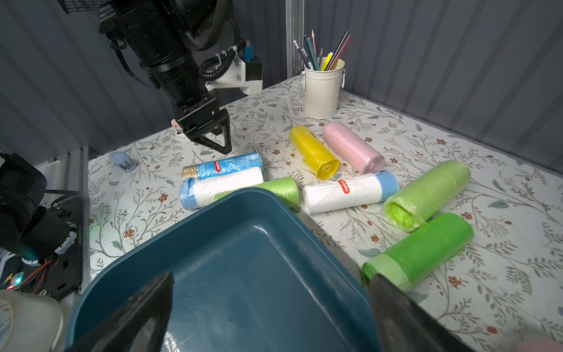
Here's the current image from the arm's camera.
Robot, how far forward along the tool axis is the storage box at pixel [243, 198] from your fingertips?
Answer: 17.4 centimeters
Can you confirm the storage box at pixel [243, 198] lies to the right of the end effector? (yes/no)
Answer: No
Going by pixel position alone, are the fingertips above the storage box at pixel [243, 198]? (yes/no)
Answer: No
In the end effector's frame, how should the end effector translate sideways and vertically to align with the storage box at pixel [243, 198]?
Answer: 4.4 centimeters to the left / 6.8 centimeters down
